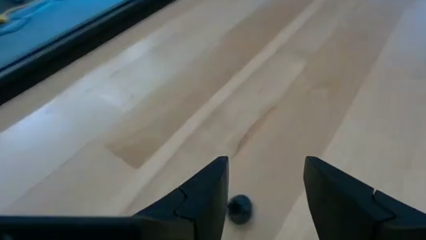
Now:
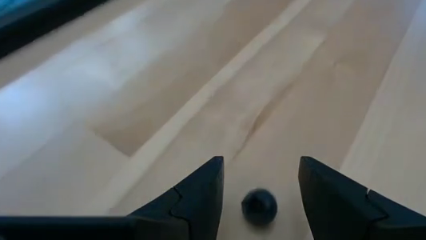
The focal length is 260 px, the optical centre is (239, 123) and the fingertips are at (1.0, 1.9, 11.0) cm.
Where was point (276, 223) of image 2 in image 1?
[254, 222]
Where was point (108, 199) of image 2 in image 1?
[117, 205]
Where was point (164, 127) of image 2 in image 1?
[166, 144]
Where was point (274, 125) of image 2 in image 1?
[258, 142]
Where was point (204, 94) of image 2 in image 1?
[200, 115]
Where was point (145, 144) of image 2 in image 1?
[149, 158]
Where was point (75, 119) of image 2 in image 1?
[91, 138]
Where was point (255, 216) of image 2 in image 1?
[235, 216]
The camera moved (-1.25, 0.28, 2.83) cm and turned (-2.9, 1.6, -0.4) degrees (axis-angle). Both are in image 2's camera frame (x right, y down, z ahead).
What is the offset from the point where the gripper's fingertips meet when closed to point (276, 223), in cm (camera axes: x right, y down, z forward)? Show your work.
In image 1: (254, 222)
Lens distortion: small
Corrected for the turn = (254, 222) rotated by (2.9, -1.6, 0.4) degrees = (246, 207)
Disparity in x = 246 - 276 = -30 px
Pixels from centre = 246 - 239 = 7 px
Depth = (focal length · move right - pixels from centre · move ahead) / disparity = (260 · (-1.25) - 7 · 2.83) / (-30) = (-325 - 19.81) / (-30) = -344.81 / (-30) = 11.5 cm
Right of the camera = (x - centre x) · depth / focal length = (276 - 239) · 11.5 / 260 = 1.6 cm
Down from the camera = (y - centre y) · depth / focal length = (223 - 123) · 11.5 / 260 = 4.4 cm
From the fingertips = (right, down, depth) - fingertips = (1.6, 4.4, 11.5) - (1.0, 1.9, 11.0) = (0.6, 2.5, 0.5) cm
If I closed now, would that point be between the fingertips? no
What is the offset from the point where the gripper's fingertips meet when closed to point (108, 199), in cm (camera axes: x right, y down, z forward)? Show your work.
In image 1: (117, 205)
Lens distortion: small
Corrected for the turn = (117, 205) rotated by (2.9, -1.6, 0.4) degrees = (109, 191)
Disparity in y = 191 - 199 = -8 px, too small to triangulate
Depth by eye ≈ 12.3 cm
Right of the camera = (x - centre x) · depth / focal length = (108 - 239) · 12.3 / 260 = -6.2 cm
Down from the camera = (y - centre y) · depth / focal length = (199 - 123) · 12.3 / 260 = 3.6 cm
From the fingertips = (right, down, depth) - fingertips = (-6.2, 3.6, 12.3) - (1.0, 1.9, 11.0) = (-7.2, 1.7, 1.3) cm
If I closed now, would that point be between the fingertips? no
